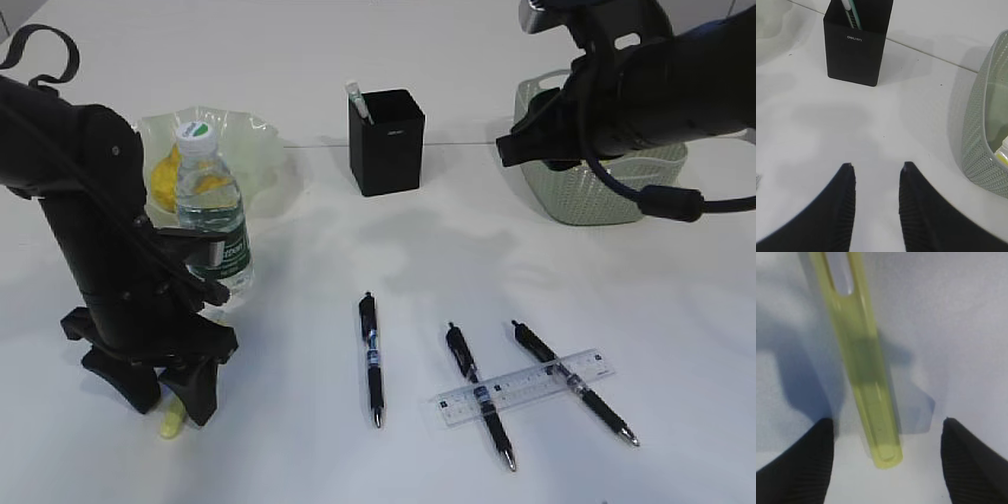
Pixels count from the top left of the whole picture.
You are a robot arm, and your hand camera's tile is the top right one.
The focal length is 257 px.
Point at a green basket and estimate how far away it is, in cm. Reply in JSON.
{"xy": [982, 136], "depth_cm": 25.0}
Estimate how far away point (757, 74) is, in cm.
37.2
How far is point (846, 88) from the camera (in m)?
0.375
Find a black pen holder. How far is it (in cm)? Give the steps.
Position in the image: (858, 44)
Endpoints: (824, 32), (884, 44)
Size in pixels = sqrt((884 - 824)**2 + (44 - 32)**2) = 61 px
Physical size ~ 7.4 cm
Distance from the camera = focal length * physical size / size in pixels = 257 * 7.4 / 61 = 31.2 cm
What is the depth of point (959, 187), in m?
0.318
